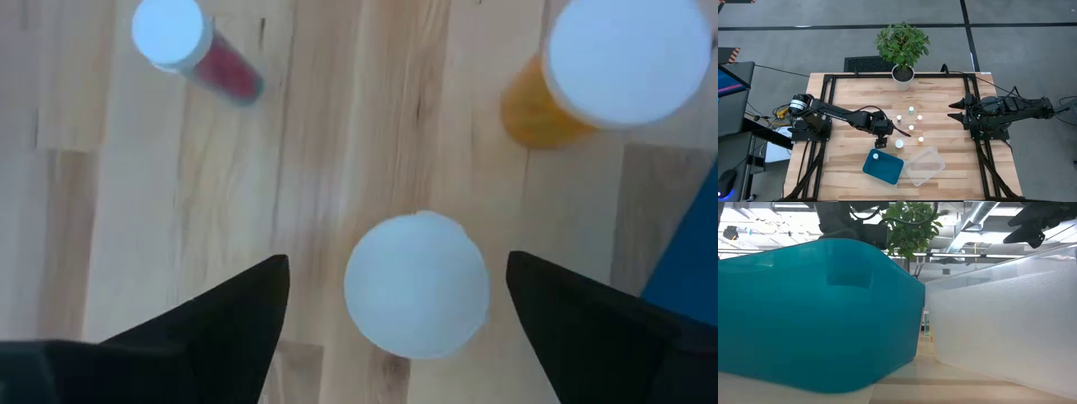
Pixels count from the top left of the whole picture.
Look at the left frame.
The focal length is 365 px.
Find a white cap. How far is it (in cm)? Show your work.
Position in the image: (416, 286)
Opposite edges: (416, 213), (416, 359)
Apparent size = 359 − 213 = 146 px
Physical size ≈ 4.4 cm
Depth = focal length × physical size / apparent size = 365 × 4.4 / 146 = 11.0 cm
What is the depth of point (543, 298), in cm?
8.6
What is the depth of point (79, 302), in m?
0.196
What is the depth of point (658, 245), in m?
0.168
